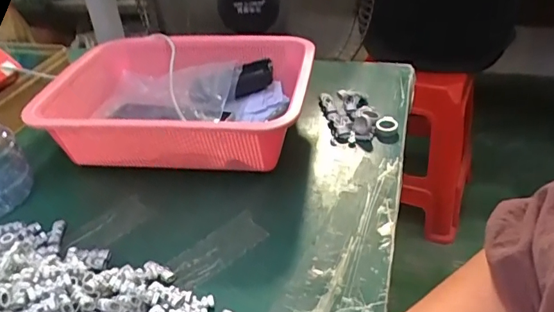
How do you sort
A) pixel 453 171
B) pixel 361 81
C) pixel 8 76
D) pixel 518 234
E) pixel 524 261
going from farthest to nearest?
pixel 453 171 > pixel 361 81 > pixel 8 76 > pixel 518 234 > pixel 524 261

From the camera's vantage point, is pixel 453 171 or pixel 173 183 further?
pixel 453 171

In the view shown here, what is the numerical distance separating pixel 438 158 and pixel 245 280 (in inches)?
38.76

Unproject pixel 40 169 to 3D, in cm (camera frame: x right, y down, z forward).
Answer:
(-27.1, 1.6, 54.1)

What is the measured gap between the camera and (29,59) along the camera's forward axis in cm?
70.7

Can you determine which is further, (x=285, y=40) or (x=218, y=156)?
(x=285, y=40)

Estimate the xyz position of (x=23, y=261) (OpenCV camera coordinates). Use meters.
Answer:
(-0.212, 0.088, 0.394)

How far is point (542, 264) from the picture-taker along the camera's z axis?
0.910 ft

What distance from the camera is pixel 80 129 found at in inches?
19.21

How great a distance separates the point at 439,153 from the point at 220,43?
82.9cm

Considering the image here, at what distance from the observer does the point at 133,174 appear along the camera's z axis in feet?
1.73

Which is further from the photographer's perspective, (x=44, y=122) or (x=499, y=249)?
(x=44, y=122)

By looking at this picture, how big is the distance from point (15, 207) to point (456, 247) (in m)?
1.17

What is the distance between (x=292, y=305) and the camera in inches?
14.77

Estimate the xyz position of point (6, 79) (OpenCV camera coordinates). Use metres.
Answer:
(-0.329, -0.092, 0.572)

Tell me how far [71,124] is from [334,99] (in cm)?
31.0

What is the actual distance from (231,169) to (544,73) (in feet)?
5.58

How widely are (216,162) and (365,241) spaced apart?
178mm

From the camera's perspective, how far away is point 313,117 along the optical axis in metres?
0.60

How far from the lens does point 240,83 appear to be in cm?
57.4

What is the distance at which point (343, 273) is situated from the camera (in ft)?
1.30

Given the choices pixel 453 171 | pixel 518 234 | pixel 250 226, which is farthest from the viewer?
pixel 453 171

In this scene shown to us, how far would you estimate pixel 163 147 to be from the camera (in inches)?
19.44
